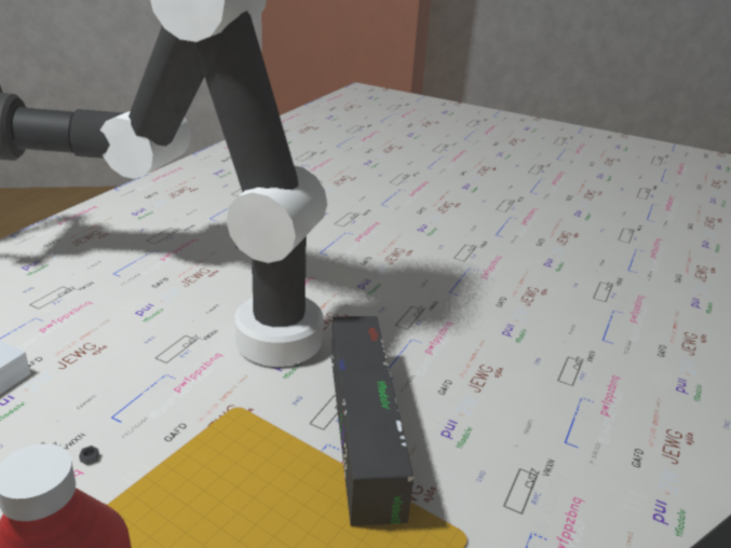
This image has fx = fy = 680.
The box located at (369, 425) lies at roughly 50.7 cm from the camera.
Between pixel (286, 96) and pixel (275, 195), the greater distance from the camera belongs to pixel (286, 96).
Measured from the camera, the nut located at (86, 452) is 53.0 cm away.
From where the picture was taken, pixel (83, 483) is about 50.8 cm away.
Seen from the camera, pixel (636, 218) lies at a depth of 97.4 cm.
